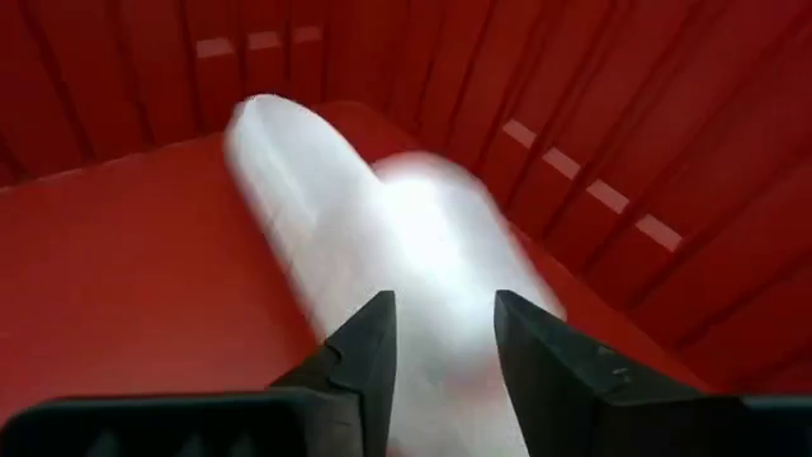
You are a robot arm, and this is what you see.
**Is the gripper's aim off the pink slide at column 379, row 217 by no more than 0.01 m?
1) No
2) Yes**
1) No

**How far forward must the end effector still travel before its fingertips come level with the pink slide at column 379, row 217?
1) 0.05 m
2) 0.02 m
3) 0.03 m**
1) 0.05 m

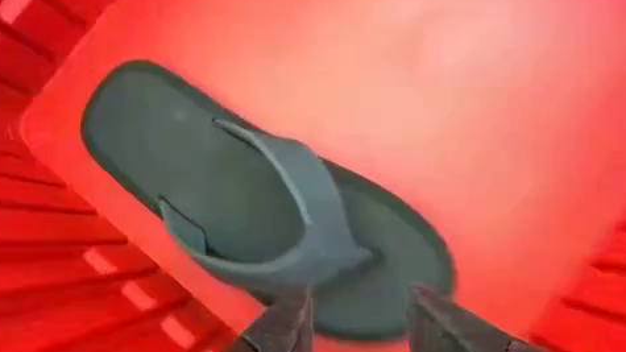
**Is the gripper's aim off the black flip-flop at column 258, row 199 by no more than 0.04 m?
1) Yes
2) No**
2) No

**How far forward must the end effector still travel before its fingertips come level with the black flip-flop at column 258, row 199?
1) 0.18 m
2) 0.09 m
3) 0.34 m**
1) 0.18 m

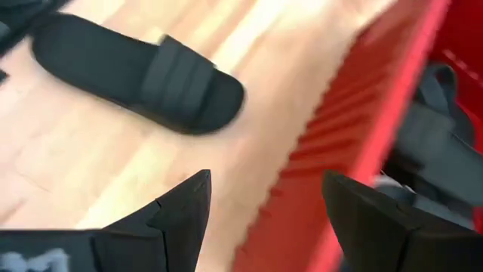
**How far forward must the end effector still travel before its fingertips come level with the black slide?
1) 0.22 m
2) 0.13 m**
1) 0.22 m

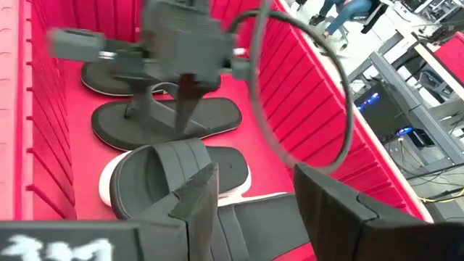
**How far forward must the end effector still travel before its fingertips come level with the slide at column 177, row 174?
1) 0.10 m
2) 0.18 m**
2) 0.18 m

